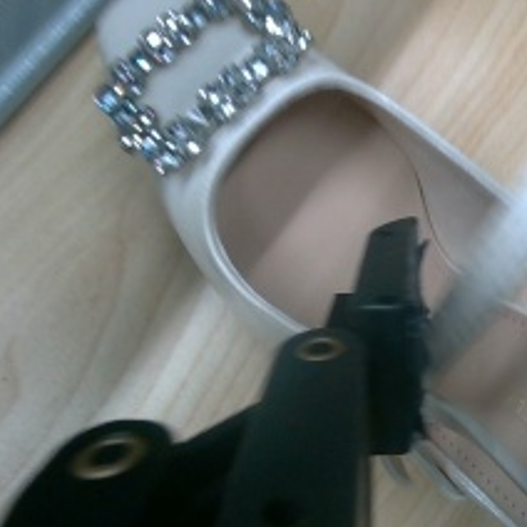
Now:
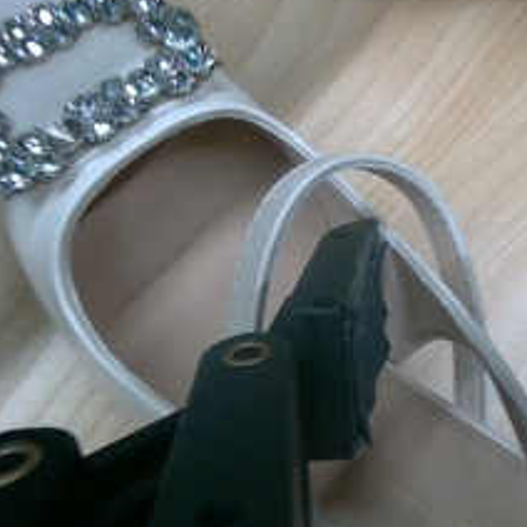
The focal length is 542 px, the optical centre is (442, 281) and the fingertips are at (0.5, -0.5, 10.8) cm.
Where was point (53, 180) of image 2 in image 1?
[197, 156]
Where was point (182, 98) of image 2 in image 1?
[286, 75]
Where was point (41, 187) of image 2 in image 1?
[188, 163]
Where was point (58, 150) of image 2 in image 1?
[197, 131]
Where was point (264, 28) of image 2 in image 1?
[341, 3]
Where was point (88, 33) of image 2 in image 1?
[205, 32]
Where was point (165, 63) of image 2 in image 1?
[269, 47]
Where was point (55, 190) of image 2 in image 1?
[199, 164]
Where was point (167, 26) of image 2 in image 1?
[266, 14]
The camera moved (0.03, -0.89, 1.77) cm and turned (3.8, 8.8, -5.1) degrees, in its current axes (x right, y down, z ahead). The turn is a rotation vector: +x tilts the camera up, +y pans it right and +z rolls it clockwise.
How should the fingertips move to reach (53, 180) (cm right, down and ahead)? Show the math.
Match in image 1: (197, 156)
Lens distortion: small
Without the rotation = (197, 156) rotated by (-3.8, -8.8, 5.1) degrees = (105, 158)
Disparity in x = 105 - 53 = 52 px
Pixels from centre = 105 - 442 = -337 px
Depth = (focal length · move right - pixels from centre · move ahead) / disparity = (542 · 0.03 - (-337) · 1.77) / 52 = (16.26 - (-596.49)) / 52 = 612.75 / 52 = 11.8 cm
Right of the camera = (x - centre x) · depth / focal length = (53 - 442) · 11.8 / 542 = -8.5 cm
Down from the camera = (y - centre y) · depth / focal length = (180 - 281) · 11.8 / 542 = -2.2 cm
From the fingertips = (right, down, depth) - fingertips = (-8.5, -2.2, 11.8) - (0.5, -0.5, 10.8) = (-9.0, -1.7, 1.0) cm
Between the fingers? no
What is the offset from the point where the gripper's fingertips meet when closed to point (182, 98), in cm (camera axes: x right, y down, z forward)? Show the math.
Match in image 1: (286, 75)
Lens distortion: small
Without the rotation = (286, 75) rotated by (-3.8, -8.8, 5.1) degrees = (215, 88)
Disparity in x = 215 - 182 = 33 px
Pixels from centre = 215 - 442 = -227 px
Depth = (focal length · move right - pixels from centre · move ahead) / disparity = (542 · 0.03 - (-227) · 1.77) / 33 = (16.26 - (-401.79)) / 33 = 418.05 / 33 = 12.7 cm
Right of the camera = (x - centre x) · depth / focal length = (182 - 442) · 12.7 / 542 = -6.1 cm
Down from the camera = (y - centre y) · depth / focal length = (98 - 281) · 12.7 / 542 = -4.3 cm
From the fingertips = (right, down, depth) - fingertips = (-6.1, -4.3, 12.7) - (0.5, -0.5, 10.8) = (-6.6, -3.8, 1.9) cm
Between the fingers? no
